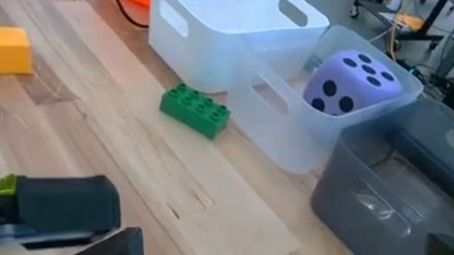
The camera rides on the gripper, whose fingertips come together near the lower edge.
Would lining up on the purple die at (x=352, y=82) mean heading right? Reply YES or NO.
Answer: YES.
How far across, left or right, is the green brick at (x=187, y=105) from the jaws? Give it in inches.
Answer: Close to 2.8 in to the left.
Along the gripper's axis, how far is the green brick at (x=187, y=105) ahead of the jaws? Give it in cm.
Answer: Around 30.8 cm forward.
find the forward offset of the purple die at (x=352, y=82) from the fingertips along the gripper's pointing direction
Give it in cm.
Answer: Around 33.1 cm to go.
